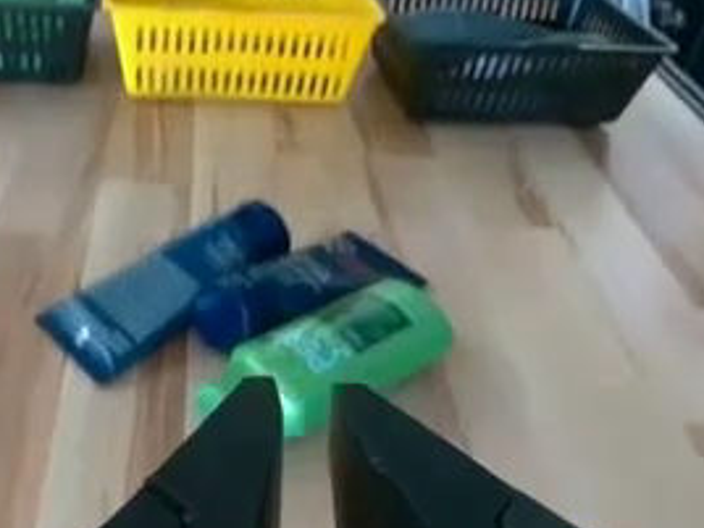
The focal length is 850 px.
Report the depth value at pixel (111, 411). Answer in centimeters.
approximately 29 centimeters
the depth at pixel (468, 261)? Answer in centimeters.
approximately 40 centimeters
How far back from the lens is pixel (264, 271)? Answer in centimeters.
approximately 32 centimeters
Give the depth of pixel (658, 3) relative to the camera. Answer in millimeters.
approximately 772 millimeters
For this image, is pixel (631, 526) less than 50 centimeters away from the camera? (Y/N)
Y
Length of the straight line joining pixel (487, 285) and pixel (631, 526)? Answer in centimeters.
approximately 13 centimeters
